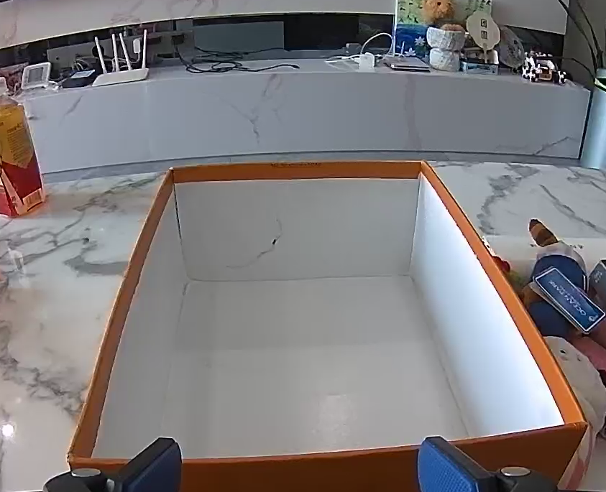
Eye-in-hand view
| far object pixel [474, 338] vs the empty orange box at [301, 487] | pixel [474, 338] |
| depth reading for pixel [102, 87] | 1758 millimetres |
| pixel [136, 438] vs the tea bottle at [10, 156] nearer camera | pixel [136, 438] |
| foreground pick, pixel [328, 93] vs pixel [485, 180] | pixel [485, 180] |
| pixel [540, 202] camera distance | 662 millimetres |
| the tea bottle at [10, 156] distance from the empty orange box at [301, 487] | 585 millimetres |
